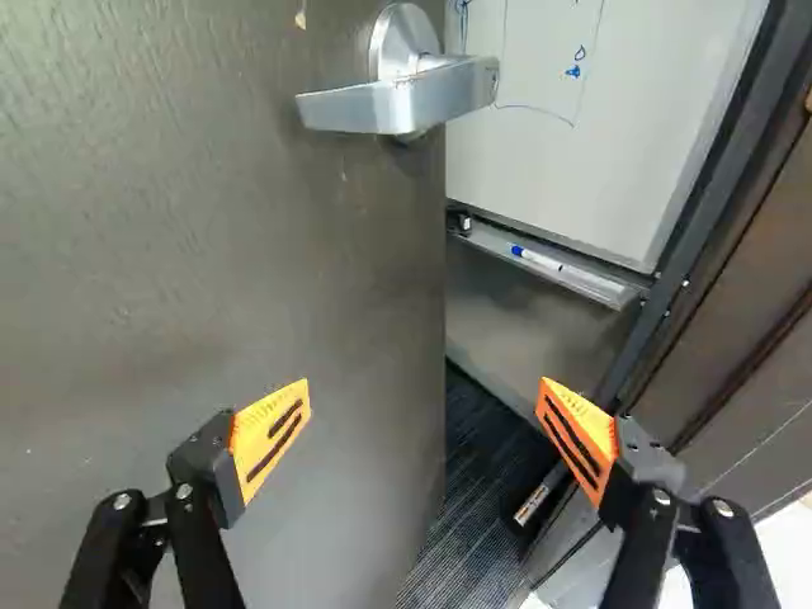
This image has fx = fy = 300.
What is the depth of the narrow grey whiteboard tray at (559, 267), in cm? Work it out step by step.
True span ≈ 39.2 cm
Endpoints: (470, 232), (637, 299)
Span in the image = √((637 - 470)² + (299 - 232)²) = 180 px
Depth = focal length × true span / span in the image = 300 × 39.2 / 180 = 65.3 cm
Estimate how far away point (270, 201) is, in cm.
16.6
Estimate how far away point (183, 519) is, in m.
0.093
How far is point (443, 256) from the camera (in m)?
0.388
